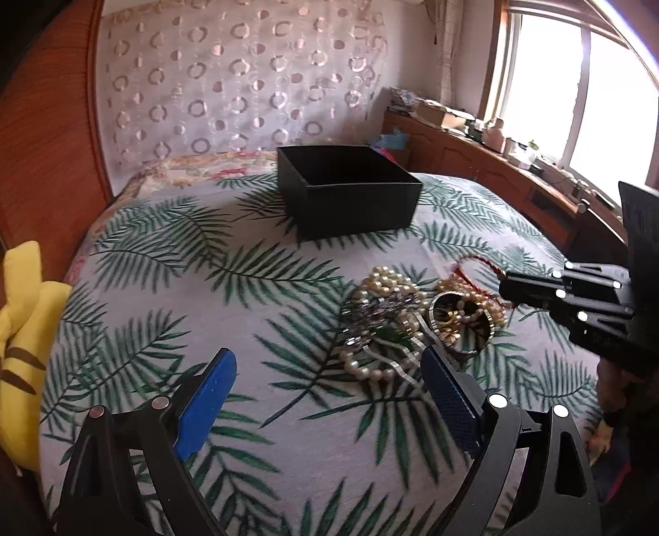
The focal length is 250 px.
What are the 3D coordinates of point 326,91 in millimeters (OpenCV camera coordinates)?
(-23, -1525, 1634)

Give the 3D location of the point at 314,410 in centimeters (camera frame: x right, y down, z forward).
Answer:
(-0.8, 7.3, 13.0)

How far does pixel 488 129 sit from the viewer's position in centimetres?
123.2

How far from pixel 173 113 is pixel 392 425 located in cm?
218.1

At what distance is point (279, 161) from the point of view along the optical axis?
0.272 m

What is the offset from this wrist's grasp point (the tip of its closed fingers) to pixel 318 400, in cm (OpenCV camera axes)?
(-0.6, 3.4, 0.4)

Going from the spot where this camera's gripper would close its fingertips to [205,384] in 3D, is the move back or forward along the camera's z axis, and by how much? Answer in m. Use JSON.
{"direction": "back", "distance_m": 0.051}

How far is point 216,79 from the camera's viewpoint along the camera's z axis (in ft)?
4.216

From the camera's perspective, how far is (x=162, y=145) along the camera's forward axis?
146.9 cm

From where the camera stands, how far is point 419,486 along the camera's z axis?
0.098 meters

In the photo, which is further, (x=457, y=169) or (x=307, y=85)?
(x=307, y=85)

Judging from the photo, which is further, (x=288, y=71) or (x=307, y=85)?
(x=307, y=85)

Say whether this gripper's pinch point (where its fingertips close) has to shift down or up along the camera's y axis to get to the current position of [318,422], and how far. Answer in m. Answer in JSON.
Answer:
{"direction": "down", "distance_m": 0.044}

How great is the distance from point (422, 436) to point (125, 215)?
399mm

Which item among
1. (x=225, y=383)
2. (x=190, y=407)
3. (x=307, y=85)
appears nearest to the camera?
(x=190, y=407)

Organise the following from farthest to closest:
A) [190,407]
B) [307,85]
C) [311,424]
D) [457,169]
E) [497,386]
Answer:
[307,85]
[457,169]
[497,386]
[311,424]
[190,407]

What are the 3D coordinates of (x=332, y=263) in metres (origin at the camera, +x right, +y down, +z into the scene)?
(0.003, -0.015, 0.219)

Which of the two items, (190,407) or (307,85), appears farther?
(307,85)

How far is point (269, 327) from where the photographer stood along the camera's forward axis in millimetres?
166

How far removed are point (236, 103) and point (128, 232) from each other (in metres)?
1.866

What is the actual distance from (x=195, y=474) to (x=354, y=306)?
152mm

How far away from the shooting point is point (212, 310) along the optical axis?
6.69 inches

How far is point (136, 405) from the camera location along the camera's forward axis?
0.109 m

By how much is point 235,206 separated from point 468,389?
28.6cm

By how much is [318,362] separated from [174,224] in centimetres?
22.2

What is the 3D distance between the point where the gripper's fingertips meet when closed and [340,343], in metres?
0.035

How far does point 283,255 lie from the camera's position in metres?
0.220
